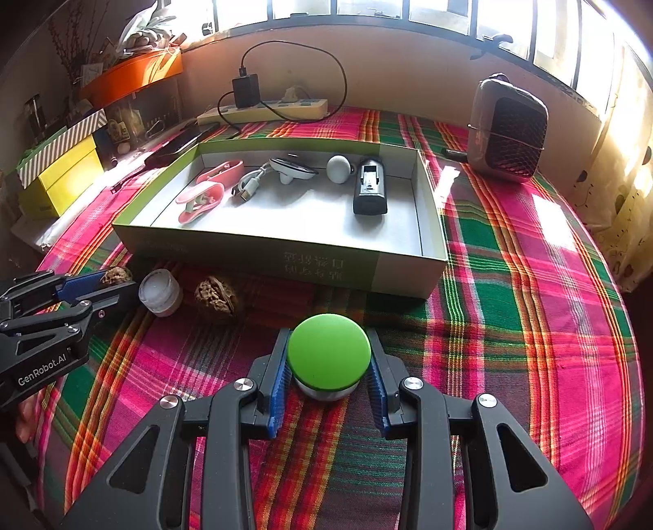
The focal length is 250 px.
Hey, quick question: would the green lid be too wide for the gripper if the fingers open to 0.02 meters?
Answer: yes
For the white ball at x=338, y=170 to reach the green lid, which vertical direction in the image does it need to move?
Answer: down
The white ball is the target. Does the green lid need to go farther from the camera or closer to it to reach it? Answer with one word.
Answer: farther
